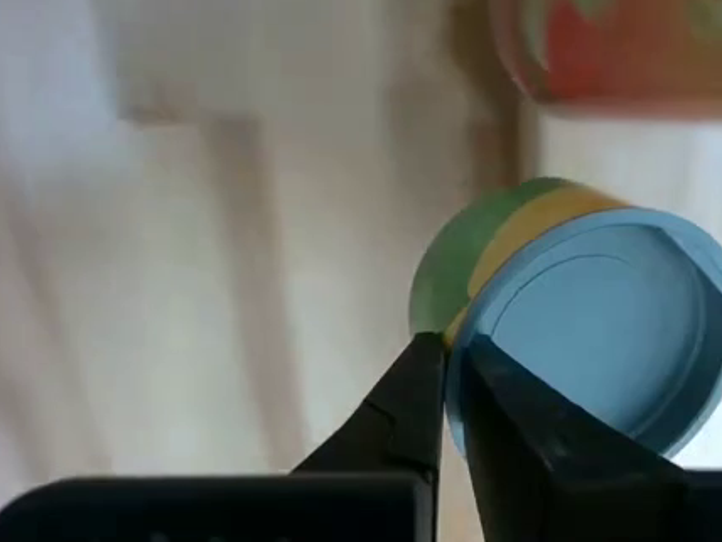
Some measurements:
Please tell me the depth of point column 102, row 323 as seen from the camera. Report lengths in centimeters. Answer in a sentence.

Seen from the camera, point column 102, row 323 lies at a depth of 19.6 cm.

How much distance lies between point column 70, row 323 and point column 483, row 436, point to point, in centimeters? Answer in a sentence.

The estimated distance from point column 483, row 436 to point column 70, row 323 is 16.0 cm.

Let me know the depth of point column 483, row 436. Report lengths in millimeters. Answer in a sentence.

Along the camera's viewing axis, point column 483, row 436 is 82 mm out.

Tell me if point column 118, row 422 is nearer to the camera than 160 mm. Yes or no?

No

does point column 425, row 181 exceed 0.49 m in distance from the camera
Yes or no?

No

